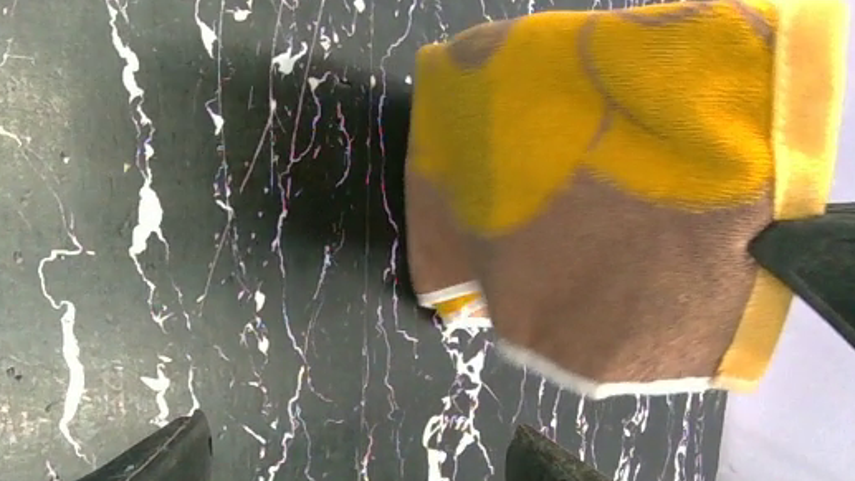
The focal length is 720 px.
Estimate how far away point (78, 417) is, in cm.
28.6
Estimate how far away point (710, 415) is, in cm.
79.9
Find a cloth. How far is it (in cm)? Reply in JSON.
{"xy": [625, 131], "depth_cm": 22.5}
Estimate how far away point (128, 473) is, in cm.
10.6
